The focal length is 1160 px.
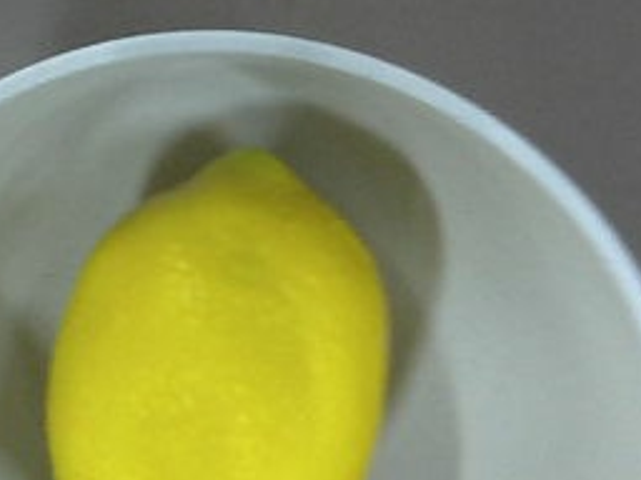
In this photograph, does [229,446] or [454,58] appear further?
[454,58]

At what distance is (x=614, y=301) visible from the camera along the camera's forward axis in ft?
0.607

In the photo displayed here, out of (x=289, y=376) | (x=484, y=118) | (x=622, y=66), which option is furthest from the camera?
(x=622, y=66)

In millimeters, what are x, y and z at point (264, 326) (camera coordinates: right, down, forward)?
(-10, 15, 200)

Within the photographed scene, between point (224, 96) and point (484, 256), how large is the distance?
6.0 centimetres

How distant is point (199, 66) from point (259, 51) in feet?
0.047

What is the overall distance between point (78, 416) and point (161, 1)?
8.9 centimetres

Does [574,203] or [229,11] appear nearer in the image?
[574,203]

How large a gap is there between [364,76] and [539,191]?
32mm

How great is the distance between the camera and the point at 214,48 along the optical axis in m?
0.173

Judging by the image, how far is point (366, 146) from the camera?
0.755 feet

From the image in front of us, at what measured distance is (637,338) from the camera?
18.5 centimetres

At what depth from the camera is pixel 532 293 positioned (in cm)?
22.0

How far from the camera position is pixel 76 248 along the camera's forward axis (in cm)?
25.6

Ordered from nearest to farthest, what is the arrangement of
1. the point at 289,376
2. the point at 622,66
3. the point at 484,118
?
the point at 484,118, the point at 289,376, the point at 622,66

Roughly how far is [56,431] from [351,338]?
56 mm

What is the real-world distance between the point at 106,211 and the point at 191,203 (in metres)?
0.052

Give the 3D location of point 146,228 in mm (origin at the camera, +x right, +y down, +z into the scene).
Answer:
(-31, -2, 207)

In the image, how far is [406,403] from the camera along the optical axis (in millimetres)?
257

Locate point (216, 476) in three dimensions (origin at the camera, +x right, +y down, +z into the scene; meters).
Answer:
(-0.018, 0.040, 0.203)

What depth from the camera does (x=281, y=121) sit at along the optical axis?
0.770 ft

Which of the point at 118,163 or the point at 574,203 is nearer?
the point at 574,203

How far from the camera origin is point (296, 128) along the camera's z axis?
234 millimetres
